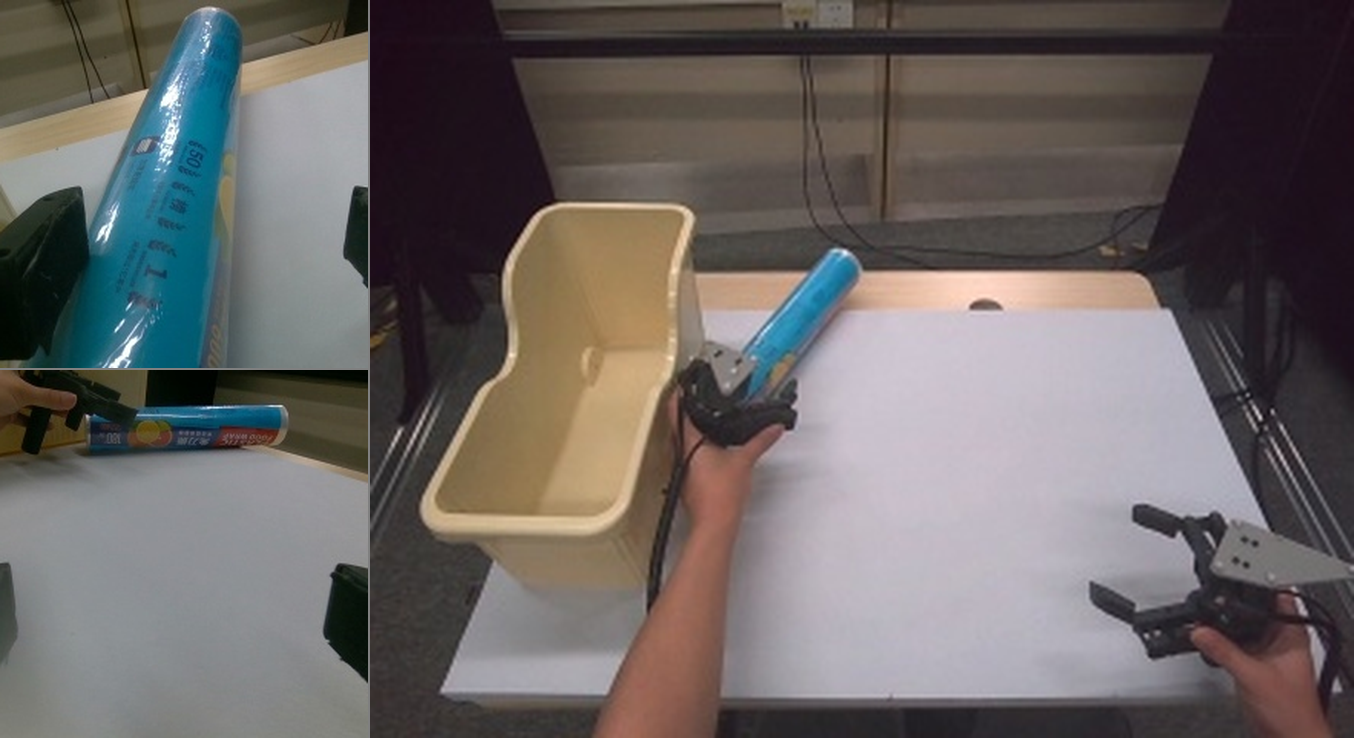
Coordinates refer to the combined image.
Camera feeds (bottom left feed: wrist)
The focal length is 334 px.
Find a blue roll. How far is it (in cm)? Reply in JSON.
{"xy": [187, 428], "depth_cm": 47.8}
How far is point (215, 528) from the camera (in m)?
0.30
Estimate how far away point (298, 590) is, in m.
0.23
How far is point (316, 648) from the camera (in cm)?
19.0
